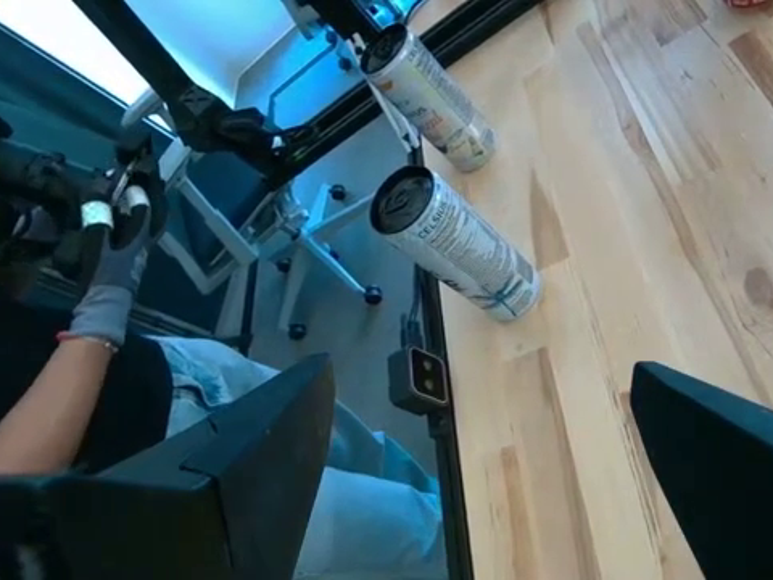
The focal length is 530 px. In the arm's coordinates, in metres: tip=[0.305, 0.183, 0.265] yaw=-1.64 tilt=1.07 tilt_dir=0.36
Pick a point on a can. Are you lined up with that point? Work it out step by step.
Can: pixel (424, 218)
Where the gripper would land if it went straight down: (759, 533)
Error right in the picture ≈ -0.117 m
Error up in the picture ≈ 0.182 m
Picture right, in the arm's axes = (cos(yaw), sin(yaw)) = (cos(-1.64), sin(-1.64)) = (-0.069, -0.998)
Picture up, in the arm's axes = (-sin(yaw), cos(yaw)) = (0.998, -0.069)
Move = error right × picture right + error up × picture up = -0.117 × (-0.069, -0.998) + 0.182 × (0.998, -0.069) = (0.190, 0.104) m
New position = tip + move = (0.305, 0.183) + (0.190, 0.104) = (0.495, 0.287) m
Length of the move = √(0.190² + 0.104²) = 0.217 m
Lined up (within 0.02 m)? 0.217 ≥ 0.02, so no
